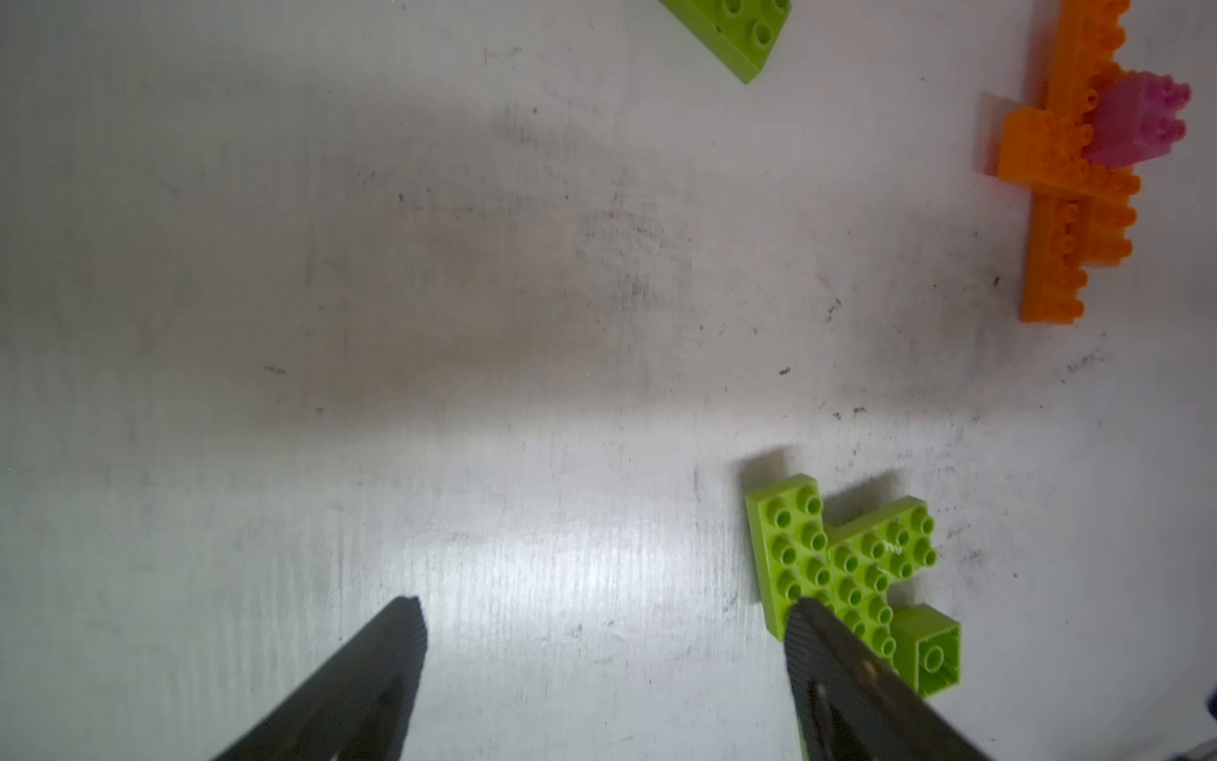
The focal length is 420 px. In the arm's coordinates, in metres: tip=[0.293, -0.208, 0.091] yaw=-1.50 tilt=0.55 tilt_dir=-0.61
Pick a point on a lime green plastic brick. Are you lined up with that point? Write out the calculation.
Lime green plastic brick: at (737, 27)
Going straight down, the gripper lands at: (536, 507)
Offset right in the image ≈ 0.078 m
Offset up in the image ≈ 0.176 m
Image right, in the arm's axes = (cos(yaw), sin(yaw)) = (cos(-1.50), sin(-1.50)) = (0.071, -0.997)
Image up, in the arm's axes = (-sin(yaw), cos(yaw)) = (0.997, 0.071)
Move = offset right × image right + offset up × image up = 0.078 × (0.071, -0.997) + 0.176 × (0.997, 0.071) = (0.181, -0.065) m
Goal = tip + move = (0.293, -0.208) + (0.181, -0.065) = (0.474, -0.273) m
Distance to move = √(0.181² + (-0.065)²) = 0.192 m
Lined up (within 0.02 m)? 0.192 ≥ 0.02, so no
